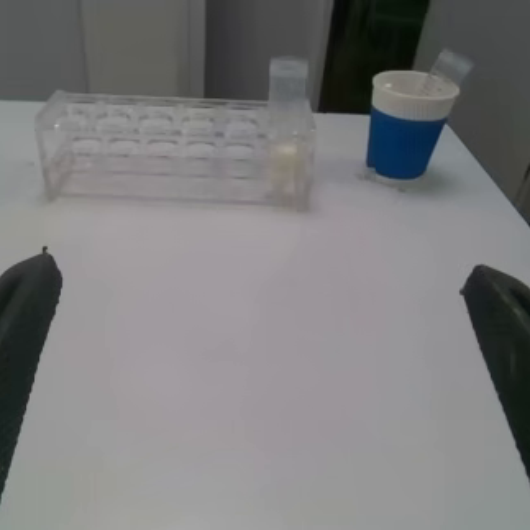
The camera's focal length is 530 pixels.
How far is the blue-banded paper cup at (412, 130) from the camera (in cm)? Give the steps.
Physical size ≈ 10.2 cm
Edge pixels: (408, 178), (417, 72)
Size in pixels = √((417 - 408)² + (178 - 72)²) = 106 px
Depth = focal length × physical size / size in pixels = 530 × 10.2 / 106 = 51.0 cm
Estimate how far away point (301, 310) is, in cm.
37.6
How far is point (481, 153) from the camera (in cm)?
156.5
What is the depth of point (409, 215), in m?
0.477
